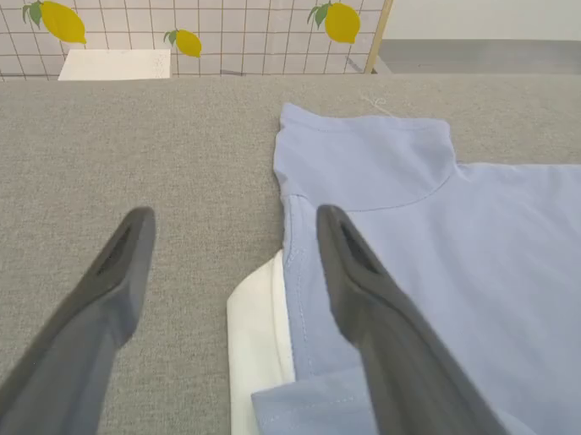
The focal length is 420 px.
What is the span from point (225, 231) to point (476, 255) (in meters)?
0.164

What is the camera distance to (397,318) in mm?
77

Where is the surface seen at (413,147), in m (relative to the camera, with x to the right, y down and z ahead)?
(0.099, -0.058, 0.355)

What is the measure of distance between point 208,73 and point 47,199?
2.317 feet

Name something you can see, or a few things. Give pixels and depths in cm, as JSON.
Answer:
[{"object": "garment", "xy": [523, 281], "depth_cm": 28.5}]

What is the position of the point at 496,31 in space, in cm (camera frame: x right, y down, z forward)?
(56.2, -51.6, 120.2)

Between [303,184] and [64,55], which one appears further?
[64,55]

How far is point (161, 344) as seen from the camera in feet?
0.721

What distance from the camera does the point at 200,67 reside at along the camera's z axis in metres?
0.885

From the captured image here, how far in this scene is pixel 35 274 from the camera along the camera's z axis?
9.10 inches

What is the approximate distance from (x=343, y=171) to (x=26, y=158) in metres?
0.247

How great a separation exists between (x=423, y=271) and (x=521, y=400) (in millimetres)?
81

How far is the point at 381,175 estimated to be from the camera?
0.327 m

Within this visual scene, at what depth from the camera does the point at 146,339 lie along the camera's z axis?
0.219 m

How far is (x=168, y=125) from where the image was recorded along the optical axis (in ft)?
1.114

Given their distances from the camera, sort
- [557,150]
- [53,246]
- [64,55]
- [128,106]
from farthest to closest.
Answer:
1. [64,55]
2. [557,150]
3. [128,106]
4. [53,246]

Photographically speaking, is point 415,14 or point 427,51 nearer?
point 415,14

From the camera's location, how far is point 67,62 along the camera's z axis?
763mm
